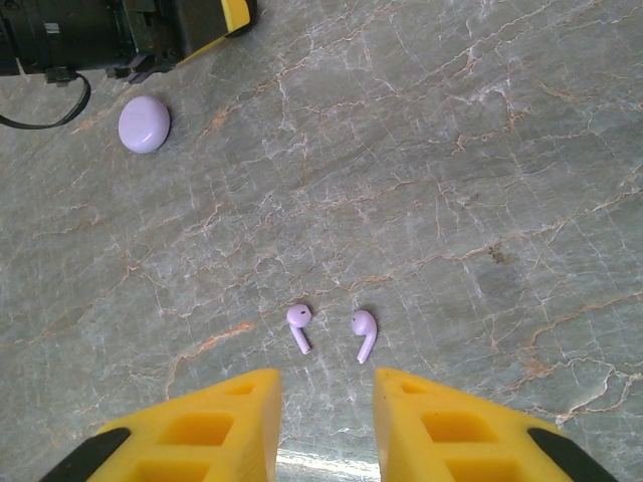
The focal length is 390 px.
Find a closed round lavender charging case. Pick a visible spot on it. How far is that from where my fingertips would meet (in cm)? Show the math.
Where the fingertips would meet: at (327, 385), depth ≈ 9.3 cm
Closed round lavender charging case: at (144, 124), depth ≈ 32.8 cm
Forward = object depth − fingertip depth = 32.8 − 9.3 = 23.5 cm
Right of the fingertips ≈ -15.3 cm
Down from the fingertips ≈ -13.1 cm
Total distance = √(forward² + right² + down²) = √(23.5² + (-15.3)² + (-13.1)²) = 31.0 cm
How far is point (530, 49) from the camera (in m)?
0.233
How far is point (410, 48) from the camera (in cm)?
26.4
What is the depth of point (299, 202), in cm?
28.4
